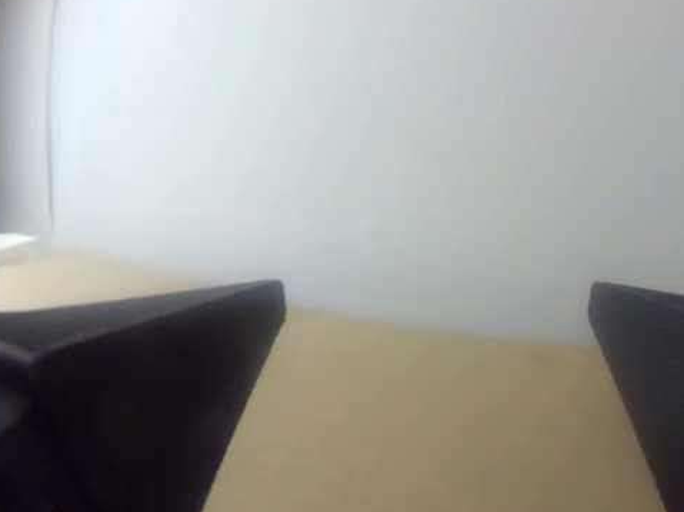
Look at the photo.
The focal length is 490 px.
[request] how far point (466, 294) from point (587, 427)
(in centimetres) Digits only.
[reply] 33.3
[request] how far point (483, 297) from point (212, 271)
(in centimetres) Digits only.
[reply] 50.7
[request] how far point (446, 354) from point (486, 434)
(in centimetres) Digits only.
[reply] 15.6
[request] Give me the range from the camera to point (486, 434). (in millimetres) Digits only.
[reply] 380
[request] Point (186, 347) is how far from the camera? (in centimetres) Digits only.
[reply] 7.8
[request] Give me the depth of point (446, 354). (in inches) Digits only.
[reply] 20.9
